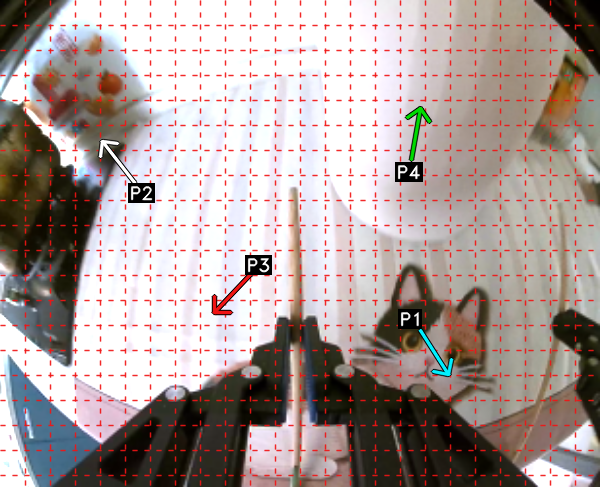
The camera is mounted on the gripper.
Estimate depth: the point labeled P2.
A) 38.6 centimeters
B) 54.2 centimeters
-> A
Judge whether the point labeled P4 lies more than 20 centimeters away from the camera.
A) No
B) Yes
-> A
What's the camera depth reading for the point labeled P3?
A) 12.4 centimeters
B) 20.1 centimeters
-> B
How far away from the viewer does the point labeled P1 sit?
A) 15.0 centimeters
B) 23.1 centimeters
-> A
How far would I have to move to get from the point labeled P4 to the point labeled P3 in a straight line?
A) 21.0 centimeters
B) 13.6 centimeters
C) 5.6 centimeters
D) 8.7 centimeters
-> A
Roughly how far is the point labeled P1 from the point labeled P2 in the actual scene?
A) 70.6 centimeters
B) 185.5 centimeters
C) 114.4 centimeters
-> A
